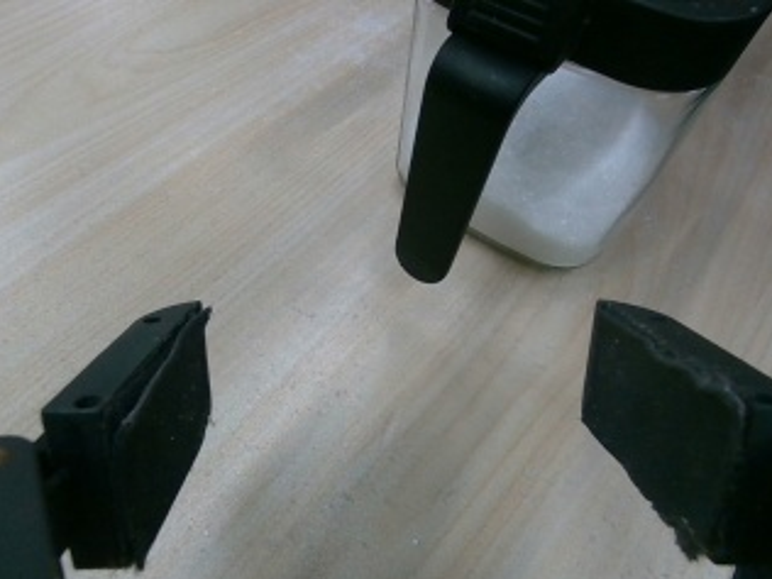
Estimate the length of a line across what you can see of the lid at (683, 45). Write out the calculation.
Physical span ≈ 3.2 cm
Edges: (577, 45), (746, 45)
Span in pixels = 746 - 577 = 169 px
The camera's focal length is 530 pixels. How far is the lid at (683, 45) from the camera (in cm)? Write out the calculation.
Depth = focal length * physical span / span in pixels = 530 * 3.2 / 169 = 10.0 cm
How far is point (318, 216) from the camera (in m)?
0.173
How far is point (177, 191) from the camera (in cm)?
17.6
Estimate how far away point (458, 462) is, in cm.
13.1
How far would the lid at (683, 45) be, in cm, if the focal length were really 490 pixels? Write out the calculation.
Depth = focal length * physical span / span in pixels = 490 * 3.2 / 169 = 9.3 cm
